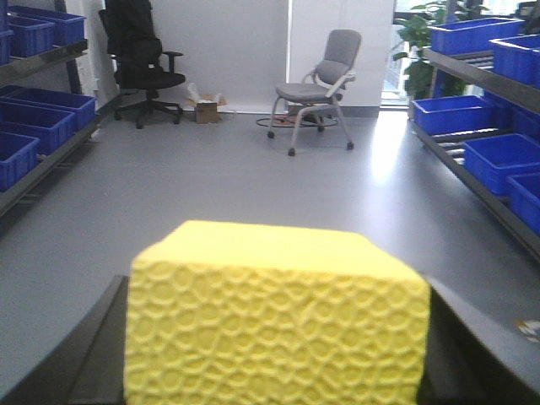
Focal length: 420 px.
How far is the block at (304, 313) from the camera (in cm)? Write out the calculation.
Actual size ≈ 5.6 cm
Edges: (127, 313), (429, 313)
Size in pixels = 429 − 127 = 302 px
Distance = focal length × actual size / size in pixels = 420 × 5.6 / 302 = 7.8 cm
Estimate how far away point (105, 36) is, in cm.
382.7
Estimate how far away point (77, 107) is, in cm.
296.8
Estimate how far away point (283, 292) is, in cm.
7.5
